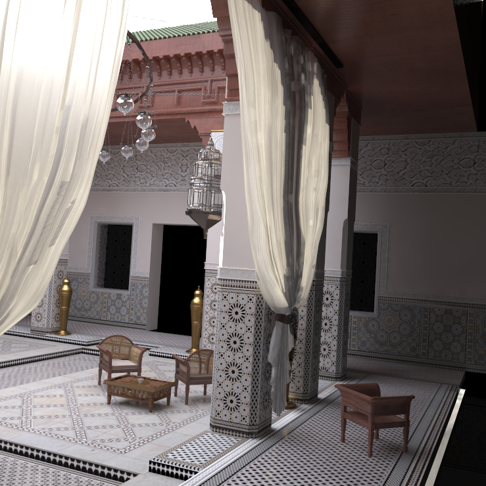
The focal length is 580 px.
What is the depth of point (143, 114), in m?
2.82
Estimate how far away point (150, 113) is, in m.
3.13
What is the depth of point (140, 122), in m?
3.43
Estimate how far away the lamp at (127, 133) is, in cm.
376.7
